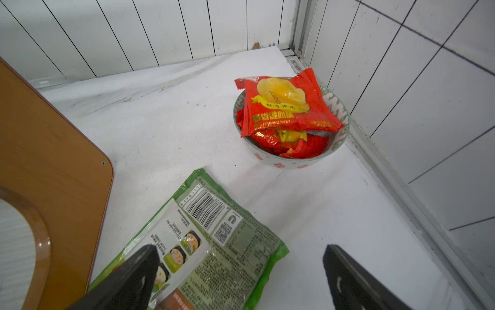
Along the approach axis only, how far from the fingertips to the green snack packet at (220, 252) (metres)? About 0.038 metres.
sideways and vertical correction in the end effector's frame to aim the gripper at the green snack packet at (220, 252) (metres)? 0.019 metres left and 0.052 metres down.
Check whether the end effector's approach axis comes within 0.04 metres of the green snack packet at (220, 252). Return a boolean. False
